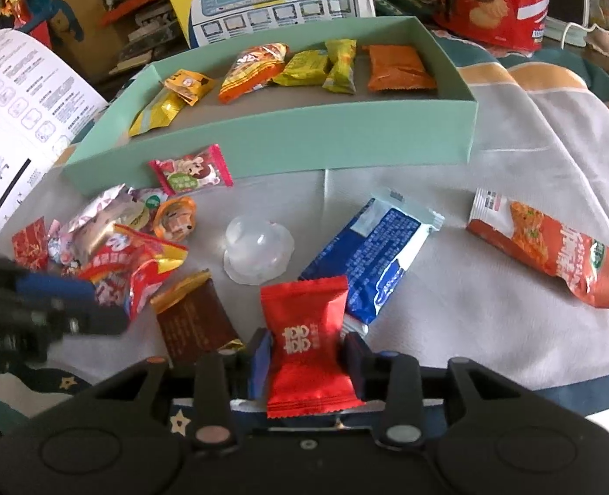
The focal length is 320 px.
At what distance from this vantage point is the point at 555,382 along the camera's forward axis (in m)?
0.13

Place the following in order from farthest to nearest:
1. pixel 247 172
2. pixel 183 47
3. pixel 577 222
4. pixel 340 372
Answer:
pixel 183 47 > pixel 247 172 > pixel 577 222 > pixel 340 372

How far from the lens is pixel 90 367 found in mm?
189

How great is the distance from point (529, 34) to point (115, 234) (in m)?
0.58

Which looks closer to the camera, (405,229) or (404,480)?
(404,480)

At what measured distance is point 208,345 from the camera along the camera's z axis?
0.580ft

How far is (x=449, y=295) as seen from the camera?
0.17m

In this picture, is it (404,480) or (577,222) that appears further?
(577,222)

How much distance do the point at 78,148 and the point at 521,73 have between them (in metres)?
0.54

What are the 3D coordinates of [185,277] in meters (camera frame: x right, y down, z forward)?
(-0.080, 0.020, 0.206)

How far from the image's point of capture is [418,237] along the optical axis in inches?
7.32

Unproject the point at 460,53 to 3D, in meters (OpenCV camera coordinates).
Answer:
(0.212, -0.269, 0.348)

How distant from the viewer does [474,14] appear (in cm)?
32.6

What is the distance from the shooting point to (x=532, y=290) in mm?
160

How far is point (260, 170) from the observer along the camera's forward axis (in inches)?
10.28

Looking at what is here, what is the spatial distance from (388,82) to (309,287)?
250 mm

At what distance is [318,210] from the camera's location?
0.757 ft

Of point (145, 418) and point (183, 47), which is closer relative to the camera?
point (145, 418)

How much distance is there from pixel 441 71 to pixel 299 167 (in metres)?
0.17

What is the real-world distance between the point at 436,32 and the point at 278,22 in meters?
0.25

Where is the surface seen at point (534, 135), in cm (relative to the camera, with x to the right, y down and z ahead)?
(21.7, -10.9, 23.7)

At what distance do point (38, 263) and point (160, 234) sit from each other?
0.528 ft

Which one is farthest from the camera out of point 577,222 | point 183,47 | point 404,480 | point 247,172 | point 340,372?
point 183,47
